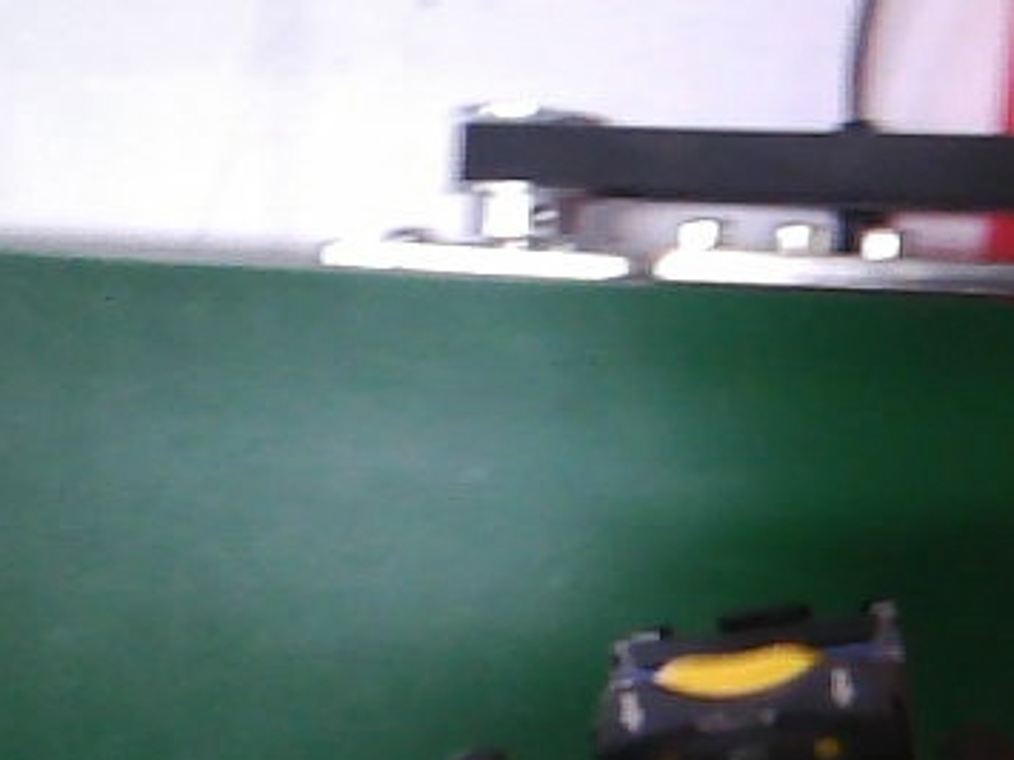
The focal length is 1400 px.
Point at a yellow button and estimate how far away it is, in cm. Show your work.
Pixel: (738, 672)
Endpoints: (659, 683), (817, 662)
Size in the image = sqrt((817 - 659)**2 + (683 - 662)**2) = 159 px
Real size ~ 1.3 cm
Depth = focal length * real size / size in the image = 1400 * 1.3 / 159 = 11.4 cm
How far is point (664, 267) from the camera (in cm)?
20.4
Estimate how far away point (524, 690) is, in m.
0.210
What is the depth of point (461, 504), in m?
0.207
